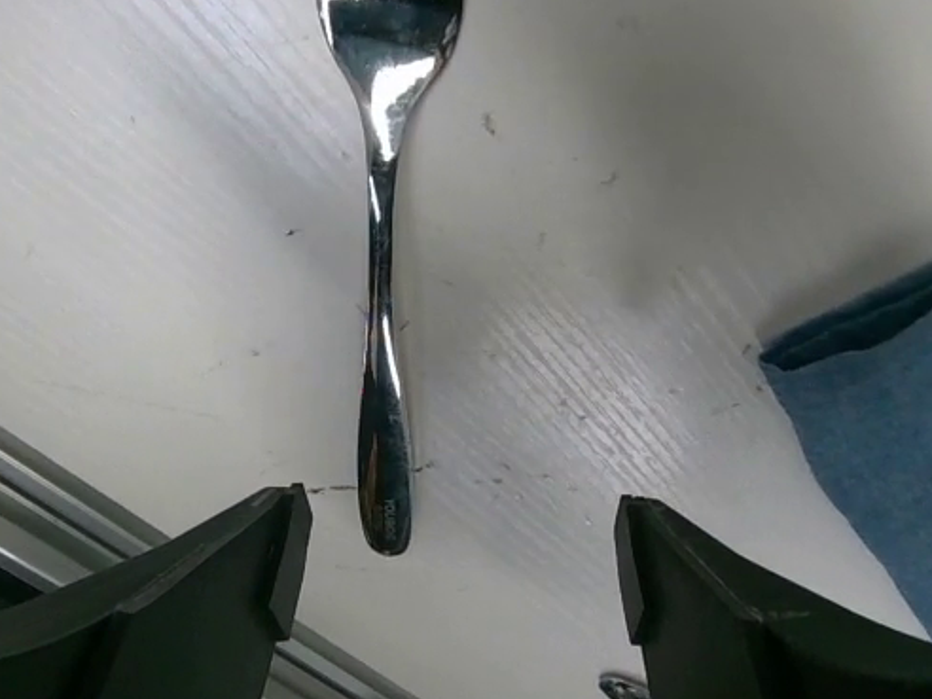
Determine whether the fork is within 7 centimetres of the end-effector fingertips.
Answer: Nope.
